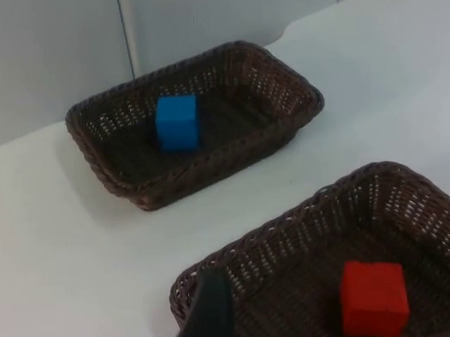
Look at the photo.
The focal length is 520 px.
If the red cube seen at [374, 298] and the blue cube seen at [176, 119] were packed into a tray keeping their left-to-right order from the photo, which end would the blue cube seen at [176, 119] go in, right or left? left
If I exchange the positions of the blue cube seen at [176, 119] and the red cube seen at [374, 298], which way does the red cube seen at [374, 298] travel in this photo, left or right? left
